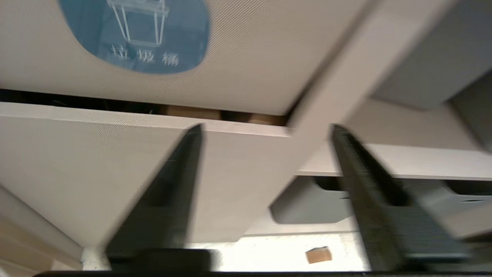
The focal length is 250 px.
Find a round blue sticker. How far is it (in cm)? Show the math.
Pixel: (134, 34)
Endpoints: (75, 37), (208, 37)
Span in pixels = 208 − 75 = 133 px
True span ≈ 9.7 cm
Depth = focal length × true span ÷ span in pixels = 250 × 9.7 ÷ 133 = 18.2 cm
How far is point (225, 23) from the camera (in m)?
0.19
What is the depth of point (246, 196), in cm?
44.5
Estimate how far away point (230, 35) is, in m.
0.20
